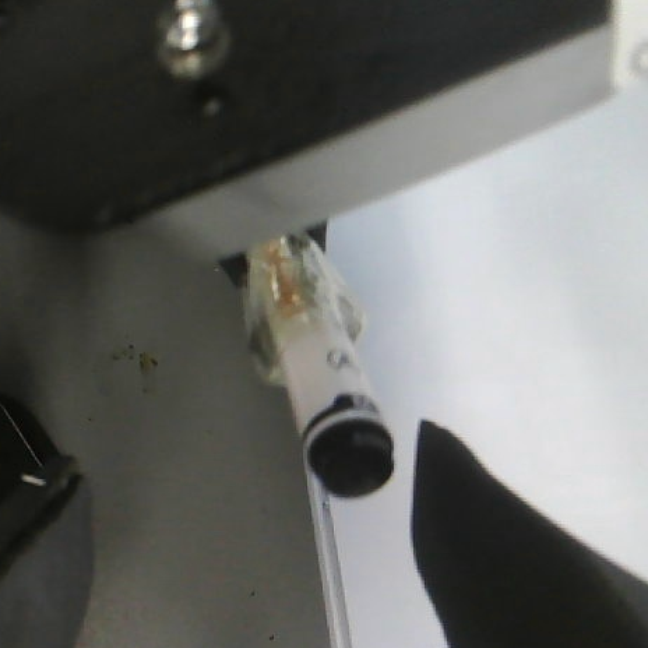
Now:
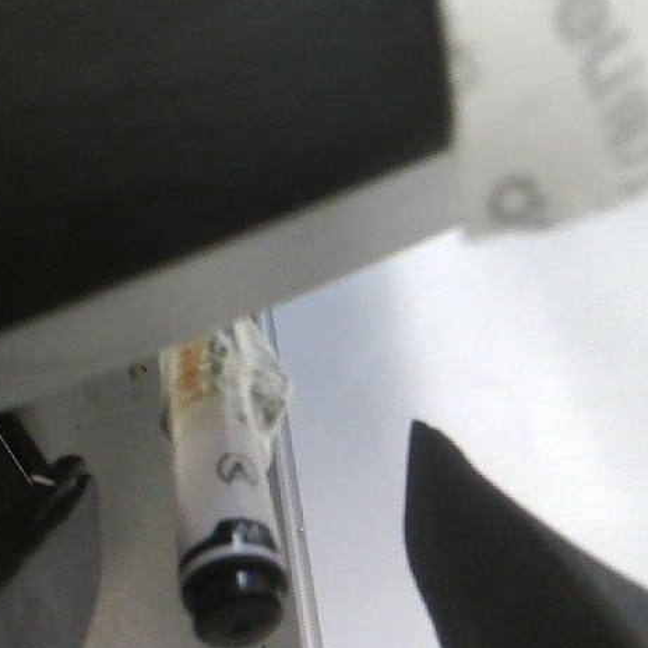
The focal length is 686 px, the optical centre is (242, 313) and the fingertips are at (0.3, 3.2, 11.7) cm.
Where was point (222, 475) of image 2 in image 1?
[333, 364]
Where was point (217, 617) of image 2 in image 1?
[340, 466]
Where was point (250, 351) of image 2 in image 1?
[333, 281]
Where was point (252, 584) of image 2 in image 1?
[365, 441]
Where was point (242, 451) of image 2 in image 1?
[344, 349]
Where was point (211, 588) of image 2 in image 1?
[334, 443]
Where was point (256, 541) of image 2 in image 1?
[367, 409]
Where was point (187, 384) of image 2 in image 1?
[287, 301]
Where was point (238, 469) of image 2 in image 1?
[343, 361]
